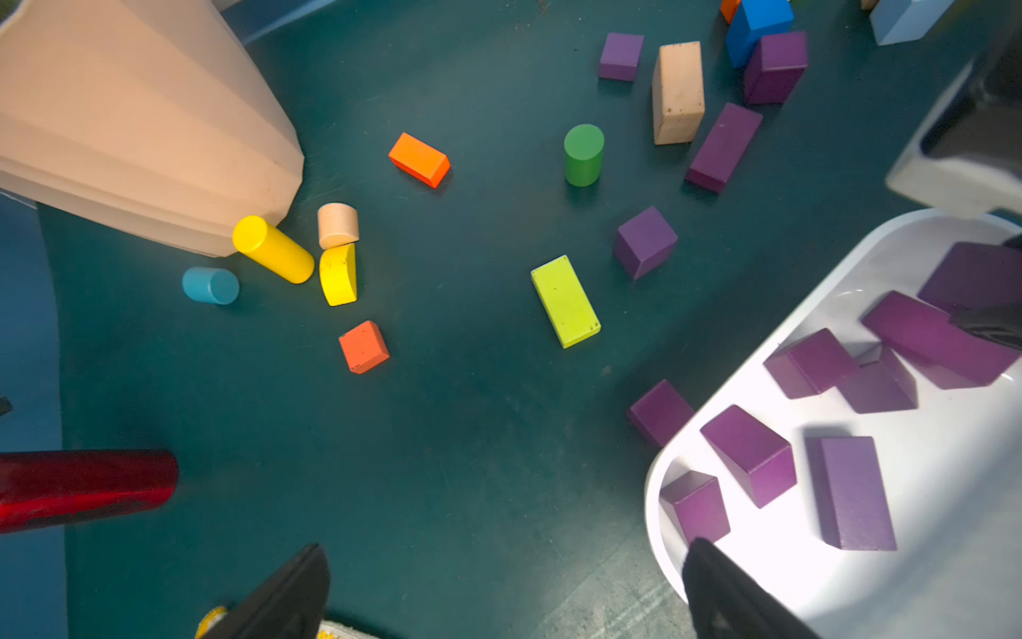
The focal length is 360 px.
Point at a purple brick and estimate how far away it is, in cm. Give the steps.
Position in the image: (736, 125)
Endpoints: (706, 138), (741, 157)
Span in pixels = √((741 - 706)² + (157 - 138)²) = 40 px
Physical span ≈ 2.8 cm
Distance = focal length · physical span / span in pixels = 360 · 2.8 / 40 = 25.2 cm
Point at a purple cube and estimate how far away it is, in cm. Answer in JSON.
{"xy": [753, 451], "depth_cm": 21.6}
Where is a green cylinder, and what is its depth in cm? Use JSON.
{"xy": [583, 140], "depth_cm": 26.9}
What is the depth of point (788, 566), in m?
0.221
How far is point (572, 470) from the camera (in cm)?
25.4
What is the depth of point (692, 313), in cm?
26.2
